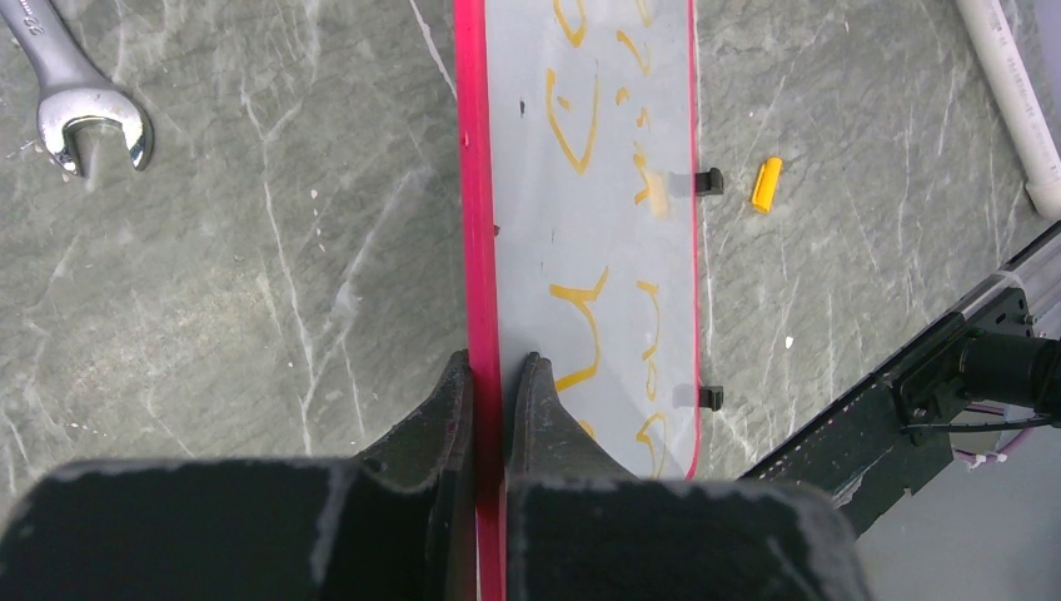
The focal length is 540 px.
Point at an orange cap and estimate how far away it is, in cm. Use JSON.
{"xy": [767, 184], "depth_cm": 40.8}
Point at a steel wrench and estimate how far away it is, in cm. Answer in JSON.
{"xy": [78, 113], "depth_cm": 25.0}
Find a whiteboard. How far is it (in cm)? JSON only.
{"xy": [588, 251], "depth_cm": 17.9}
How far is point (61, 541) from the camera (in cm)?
3.1
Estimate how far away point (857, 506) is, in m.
0.470
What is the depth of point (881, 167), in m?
0.465
